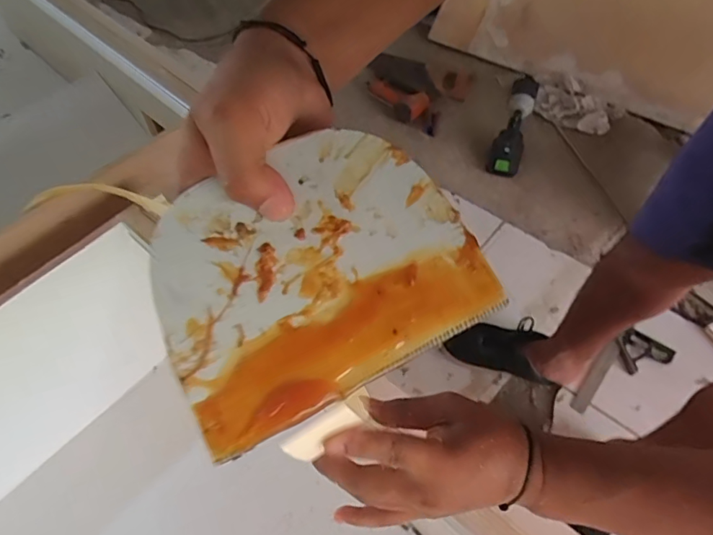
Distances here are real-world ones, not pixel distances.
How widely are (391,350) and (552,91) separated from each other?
1.453 metres

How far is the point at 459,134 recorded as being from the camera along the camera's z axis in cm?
143.9

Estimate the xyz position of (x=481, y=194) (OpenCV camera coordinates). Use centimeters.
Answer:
(33.4, -19.6, 131.7)

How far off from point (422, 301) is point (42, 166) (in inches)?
61.72

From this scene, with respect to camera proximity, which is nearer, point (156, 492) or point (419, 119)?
point (156, 492)

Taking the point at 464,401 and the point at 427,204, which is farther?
the point at 464,401

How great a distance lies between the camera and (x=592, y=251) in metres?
1.211

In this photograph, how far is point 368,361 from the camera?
21.5cm

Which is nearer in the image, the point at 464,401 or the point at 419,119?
the point at 464,401

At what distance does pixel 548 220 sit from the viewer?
1269 mm

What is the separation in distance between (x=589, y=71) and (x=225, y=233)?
5.058 feet

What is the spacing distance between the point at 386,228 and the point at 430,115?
134.4 cm

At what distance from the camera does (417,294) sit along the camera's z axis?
0.726 feet

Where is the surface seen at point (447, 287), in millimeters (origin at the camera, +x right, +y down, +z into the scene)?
(41, 9, 224)

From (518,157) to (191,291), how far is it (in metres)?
1.272

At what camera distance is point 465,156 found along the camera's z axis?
1.393 meters

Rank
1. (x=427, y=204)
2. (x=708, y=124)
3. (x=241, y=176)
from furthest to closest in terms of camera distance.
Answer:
1. (x=708, y=124)
2. (x=427, y=204)
3. (x=241, y=176)

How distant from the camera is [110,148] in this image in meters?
1.479

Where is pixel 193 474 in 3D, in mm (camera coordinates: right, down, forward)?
(-330, 419, 951)

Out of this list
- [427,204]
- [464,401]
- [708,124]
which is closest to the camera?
[427,204]

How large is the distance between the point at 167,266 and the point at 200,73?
1558 millimetres

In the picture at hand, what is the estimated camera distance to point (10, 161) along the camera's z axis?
1328mm

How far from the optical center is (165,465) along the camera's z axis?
3.143 feet
